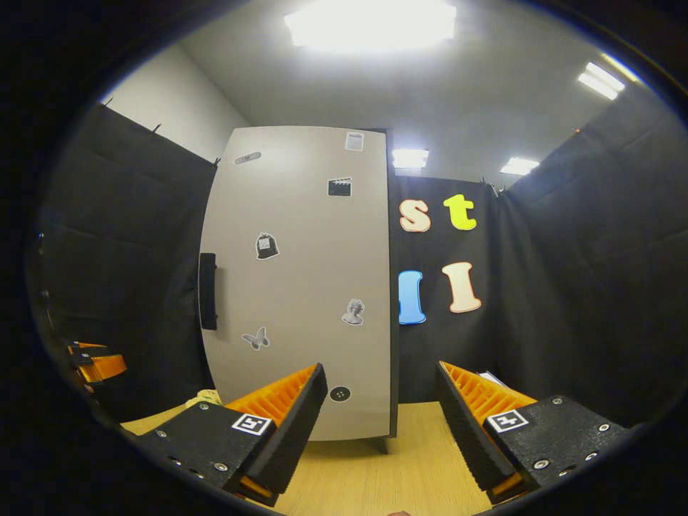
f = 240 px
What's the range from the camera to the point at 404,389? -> about 81.4 centimetres
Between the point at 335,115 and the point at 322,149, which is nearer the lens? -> the point at 322,149
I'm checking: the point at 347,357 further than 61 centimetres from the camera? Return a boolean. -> false
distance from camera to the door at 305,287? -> about 37.0 centimetres
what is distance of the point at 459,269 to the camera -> about 97.0 centimetres
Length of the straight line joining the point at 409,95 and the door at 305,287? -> about 213.6 centimetres
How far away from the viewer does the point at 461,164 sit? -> about 232.2 centimetres
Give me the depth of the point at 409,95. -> about 149.1 centimetres
